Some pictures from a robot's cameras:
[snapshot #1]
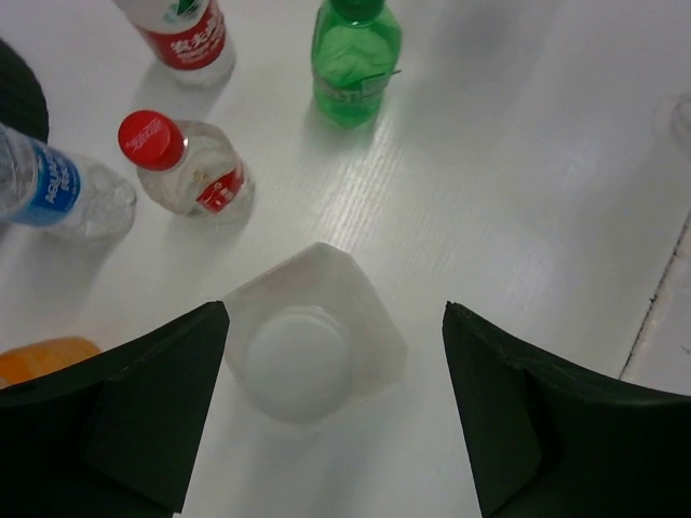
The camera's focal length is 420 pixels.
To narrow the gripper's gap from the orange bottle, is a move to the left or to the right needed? left
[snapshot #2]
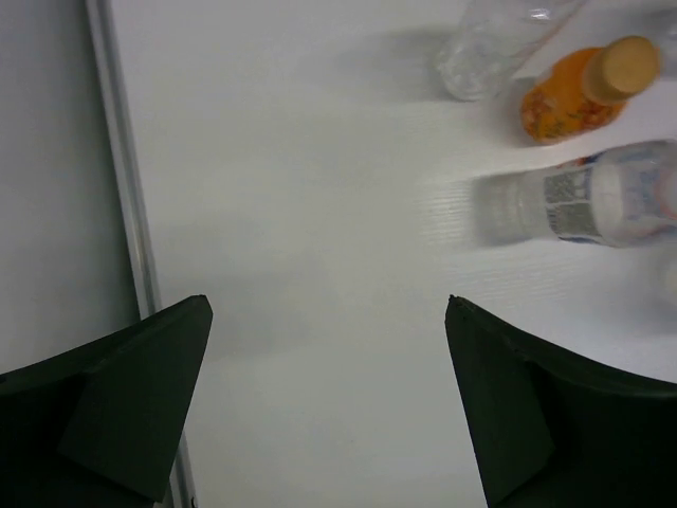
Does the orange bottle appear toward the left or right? right
